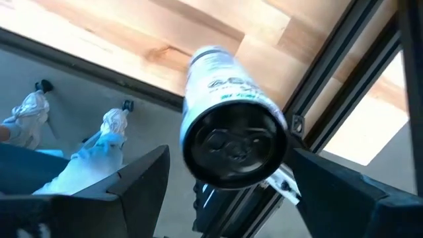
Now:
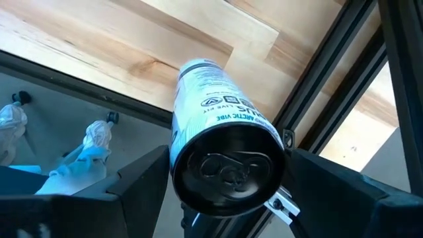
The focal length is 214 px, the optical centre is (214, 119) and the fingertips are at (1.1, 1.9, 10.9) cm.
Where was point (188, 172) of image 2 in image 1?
[196, 146]
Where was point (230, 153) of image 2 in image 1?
[234, 129]
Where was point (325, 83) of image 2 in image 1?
[337, 69]
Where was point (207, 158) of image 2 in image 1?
[213, 133]
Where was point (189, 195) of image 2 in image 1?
[198, 168]
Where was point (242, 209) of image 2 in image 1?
[248, 183]
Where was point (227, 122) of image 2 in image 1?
[229, 100]
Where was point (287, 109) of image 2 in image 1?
[298, 95]
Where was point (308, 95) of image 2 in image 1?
[319, 81]
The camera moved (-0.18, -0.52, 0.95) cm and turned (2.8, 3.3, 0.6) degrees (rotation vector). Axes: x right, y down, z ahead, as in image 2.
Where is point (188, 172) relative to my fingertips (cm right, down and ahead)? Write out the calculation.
Match in image 1: (196, 146)
Lens distortion: small
Without the rotation = (196, 146) rotated by (-2.8, -3.3, -0.6) degrees = (184, 157)
Disparity in y = 157 - 172 = -15 px
Pixels from centre = 157 - 119 = 38 px
Depth = (focal length · move down - pixels from centre · move ahead) / disparity = (214 · (-0.52) - 38 · 0.95) / (-15) = (-111.28 - 36.1) / (-15) = -147.38 / (-15) = 9.8 cm
Right of the camera = (x - centre x) · depth / focal length = (188 - 214) · 9.8 / 214 = -1.2 cm
Down from the camera = (y - centre y) · depth / focal length = (172 - 119) · 9.8 / 214 = 2.4 cm
Offset = (right, down, depth) - fingertips = (-1.2, 2.4, 9.8) - (1.1, 1.9, 10.9) = (-2.3, 0.5, -1.1) cm
Between the fingers? maybe
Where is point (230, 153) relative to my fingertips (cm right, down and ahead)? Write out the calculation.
Match in image 1: (234, 129)
Lens distortion: small
Without the rotation = (234, 129) rotated by (-2.8, -3.3, -0.6) degrees = (222, 139)
Disparity in y = 139 - 153 = -14 px
Pixels from centre = 139 - 119 = 20 px
Depth = (focal length · move down - pixels from centre · move ahead) / disparity = (214 · (-0.52) - 20 · 0.95) / (-14) = (-111.28 - 19) / (-14) = -130.28 / (-14) = 9.3 cm
Right of the camera = (x - centre x) · depth / focal length = (230 - 214) · 9.3 / 214 = 0.7 cm
Down from the camera = (y - centre y) · depth / focal length = (153 - 119) · 9.3 / 214 = 1.5 cm
Offset = (right, down, depth) - fingertips = (0.7, 1.5, 9.3) - (1.1, 1.9, 10.9) = (-0.4, -0.4, -1.6) cm
Between the fingers? yes
